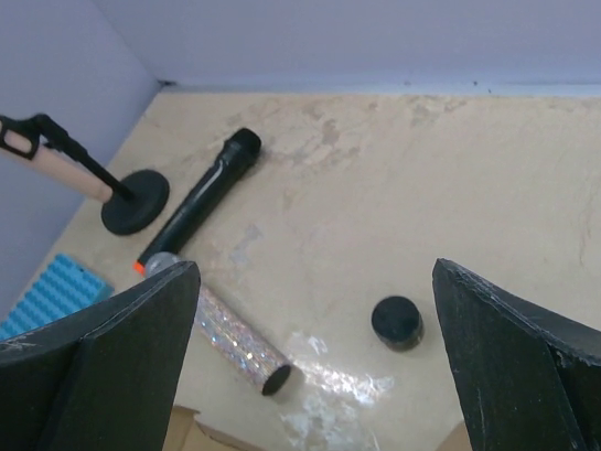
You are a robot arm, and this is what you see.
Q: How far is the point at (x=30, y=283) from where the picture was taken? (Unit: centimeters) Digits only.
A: 70.7
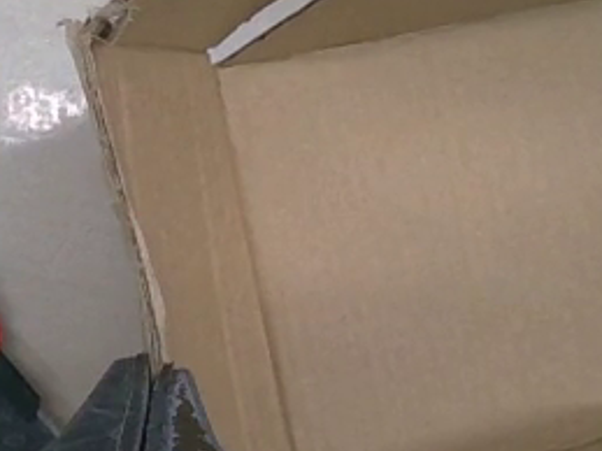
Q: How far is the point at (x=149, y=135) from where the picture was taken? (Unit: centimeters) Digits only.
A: 14.8
